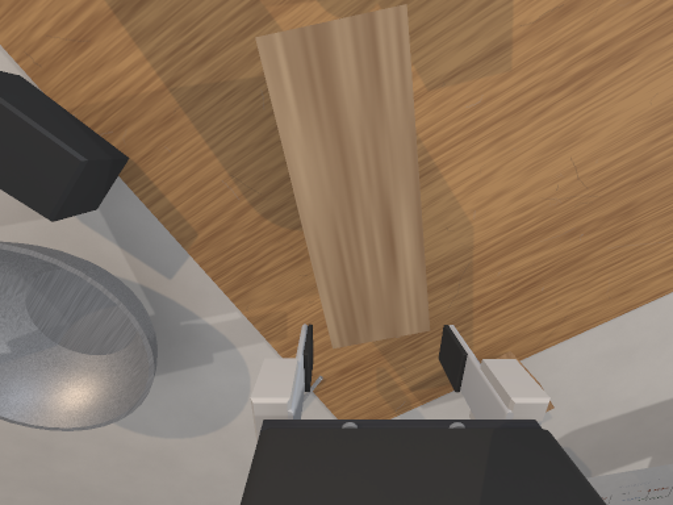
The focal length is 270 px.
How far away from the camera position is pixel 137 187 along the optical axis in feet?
0.492

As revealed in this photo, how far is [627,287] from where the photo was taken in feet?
0.625

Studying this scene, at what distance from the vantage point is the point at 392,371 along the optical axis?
21.0cm

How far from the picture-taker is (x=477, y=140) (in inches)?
5.87

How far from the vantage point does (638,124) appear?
15.0cm

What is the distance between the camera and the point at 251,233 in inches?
6.42

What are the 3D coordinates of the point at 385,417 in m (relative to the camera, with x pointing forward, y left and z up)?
(0.229, -0.042, -0.142)

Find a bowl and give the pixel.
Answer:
[70, 342]

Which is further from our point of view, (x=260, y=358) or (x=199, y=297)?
(x=260, y=358)

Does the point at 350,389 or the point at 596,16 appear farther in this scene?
the point at 350,389

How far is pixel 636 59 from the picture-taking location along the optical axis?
0.453 feet

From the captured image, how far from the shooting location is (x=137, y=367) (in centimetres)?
18.0

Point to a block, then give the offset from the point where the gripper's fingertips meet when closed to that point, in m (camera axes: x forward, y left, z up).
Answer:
(354, 168), offset (-0.042, 0.015, 0.077)

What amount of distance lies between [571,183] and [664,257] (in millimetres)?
97

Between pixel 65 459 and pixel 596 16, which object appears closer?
pixel 596 16

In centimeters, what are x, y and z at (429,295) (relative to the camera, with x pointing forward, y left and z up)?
(18.5, -6.5, -3.0)

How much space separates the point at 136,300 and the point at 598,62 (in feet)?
0.918

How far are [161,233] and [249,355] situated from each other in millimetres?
105

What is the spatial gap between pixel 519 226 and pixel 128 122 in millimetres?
233
